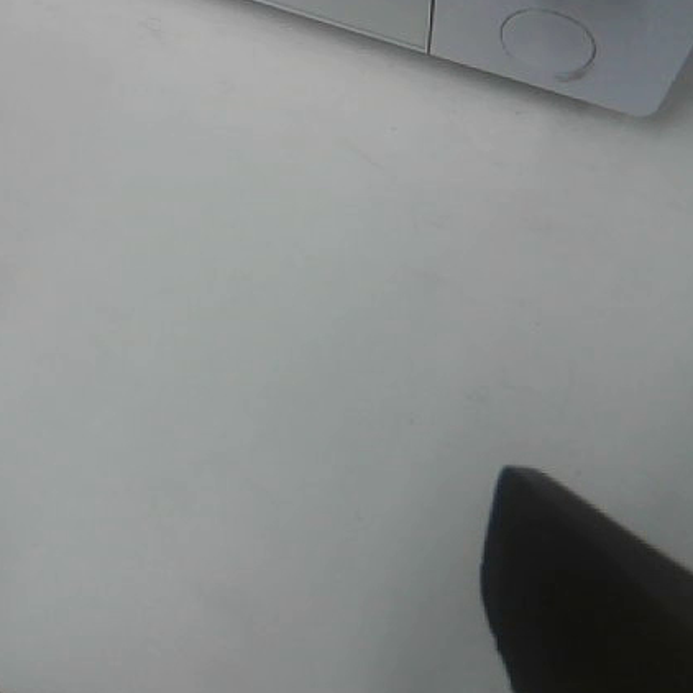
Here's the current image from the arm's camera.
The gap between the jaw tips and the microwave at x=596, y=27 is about 25.9 cm.
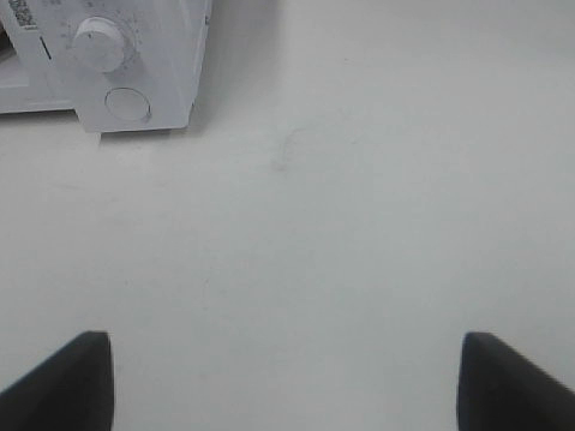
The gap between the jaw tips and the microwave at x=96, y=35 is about 37.9 cm.
